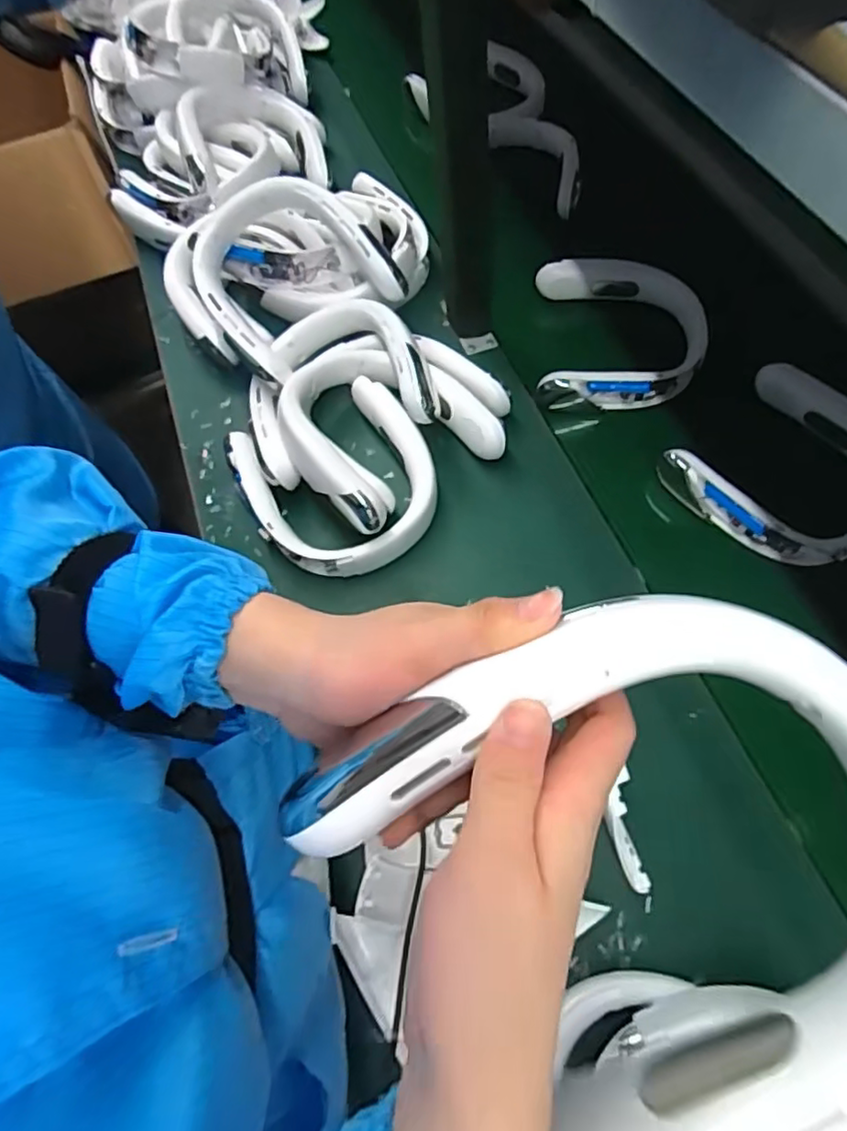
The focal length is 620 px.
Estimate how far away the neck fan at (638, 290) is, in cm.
75.1
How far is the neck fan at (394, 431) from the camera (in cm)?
64.4
